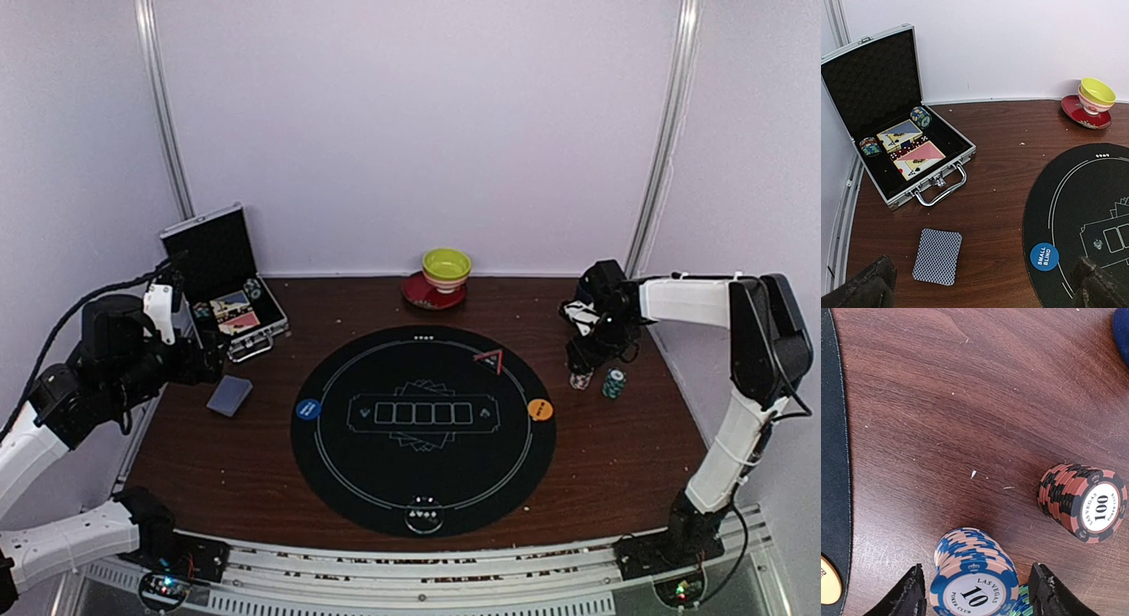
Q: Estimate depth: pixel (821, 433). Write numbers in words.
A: One hundred fourteen millimetres.
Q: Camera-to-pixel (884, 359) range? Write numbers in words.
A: One hundred eighteen millimetres.
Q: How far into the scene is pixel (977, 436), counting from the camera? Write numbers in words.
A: One hundred twenty-eight millimetres.
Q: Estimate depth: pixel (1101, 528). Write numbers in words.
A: Ninety-nine millimetres.
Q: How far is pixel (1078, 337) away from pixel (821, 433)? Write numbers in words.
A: One hundred ninety millimetres.
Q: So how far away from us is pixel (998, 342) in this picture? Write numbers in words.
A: One hundred twenty-five millimetres.
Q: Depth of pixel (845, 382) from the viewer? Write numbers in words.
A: One hundred fifteen millimetres.
